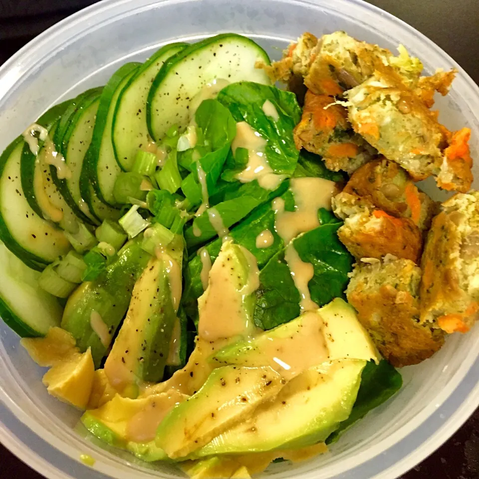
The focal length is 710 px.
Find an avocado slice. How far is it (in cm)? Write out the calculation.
Pixel: (295, 411)
Edges: (191, 456), (365, 363)
Span in the image = √((365 - 191)² + (456 - 363)²) = 197 px
Actual span ≈ 6.0 cm
Distance = focal length · actual span / span in the image = 710 · 6.0 / 197 = 21.6 cm
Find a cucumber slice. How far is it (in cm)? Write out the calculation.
Pixel: (103, 136)
Edges: (100, 199), (120, 67)
Span in the image = √((120 - 100)² + (199 - 67)²) = 134 px
Actual span ≈ 4.6 cm
Distance = focal length · actual span / span in the image = 710 · 4.6 / 134 = 24.4 cm
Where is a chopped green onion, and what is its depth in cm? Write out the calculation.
Pixel: (169, 174)
Edges: (167, 190), (172, 150)
Span in the image = √((172 - 167)² + (190 - 150)²) = 40 px
Actual span ≈ 1.4 cm
Distance = focal length · actual span / span in the image = 710 · 1.4 / 40 = 24.8 cm
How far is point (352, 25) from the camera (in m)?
0.262
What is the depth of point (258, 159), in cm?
25.4
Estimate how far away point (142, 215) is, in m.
0.253
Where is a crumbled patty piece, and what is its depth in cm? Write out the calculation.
Pixel: (396, 123)
Edges: (360, 85), (437, 170)
Span in the image = √((437 - 360)² + (170 - 85)²) = 115 px
Actual span ≈ 3.6 cm
Distance = focal length · actual span / span in the image = 710 · 3.6 / 115 = 22.2 cm
